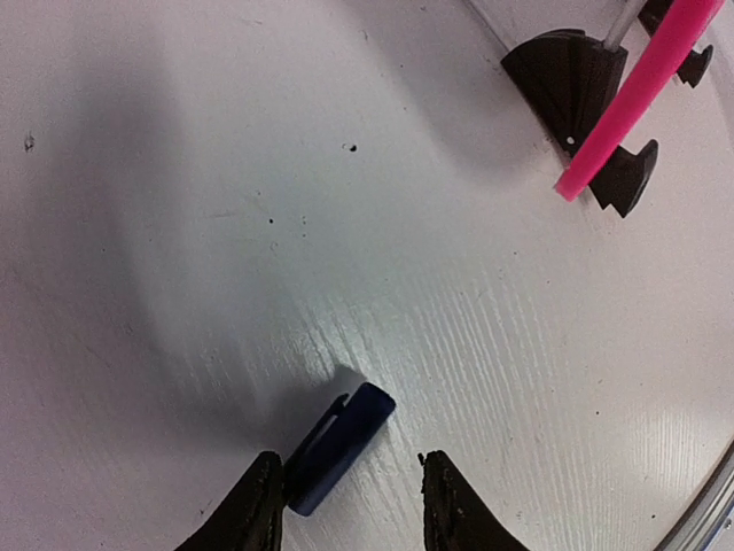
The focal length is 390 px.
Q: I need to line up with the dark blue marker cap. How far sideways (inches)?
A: Just about 0.2 inches to the left.
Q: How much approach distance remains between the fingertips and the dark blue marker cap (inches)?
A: Close to 0.4 inches.
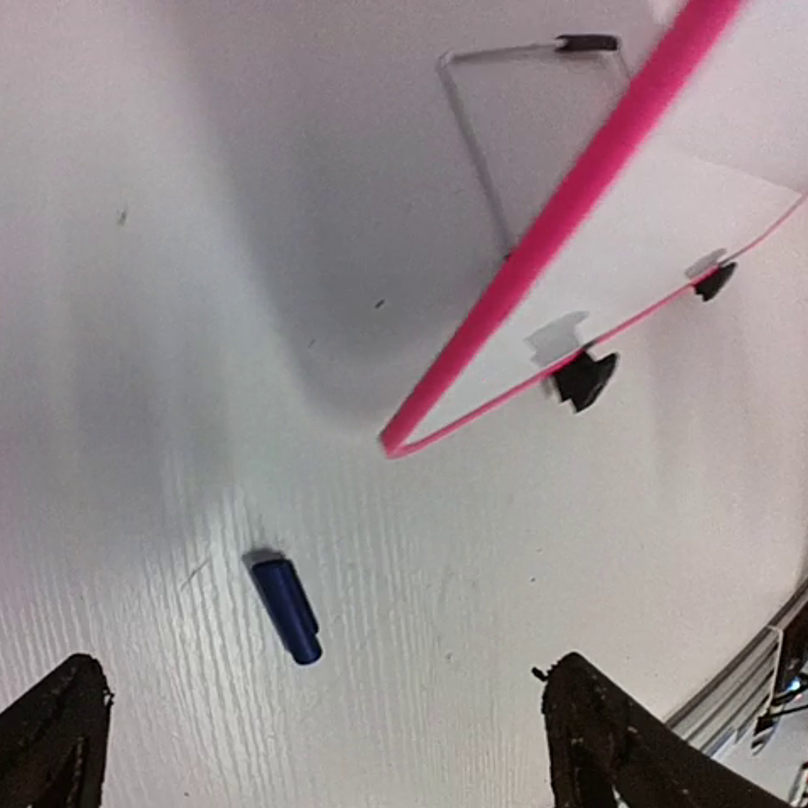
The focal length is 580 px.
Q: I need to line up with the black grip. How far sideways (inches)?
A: Just about 5.4 inches to the right.
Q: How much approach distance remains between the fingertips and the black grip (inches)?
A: Close to 10.4 inches.
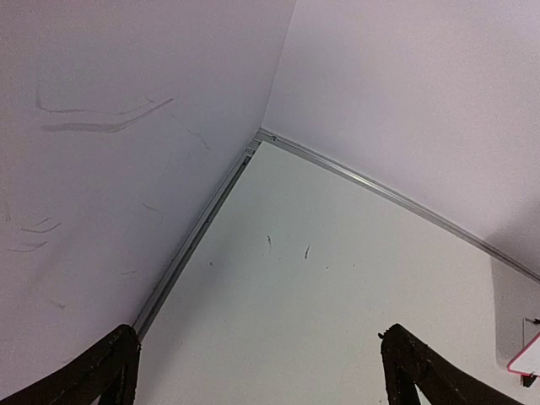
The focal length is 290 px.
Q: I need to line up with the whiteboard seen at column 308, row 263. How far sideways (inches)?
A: Just about 2.7 inches to the right.
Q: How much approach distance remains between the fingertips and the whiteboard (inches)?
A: Close to 11.2 inches.
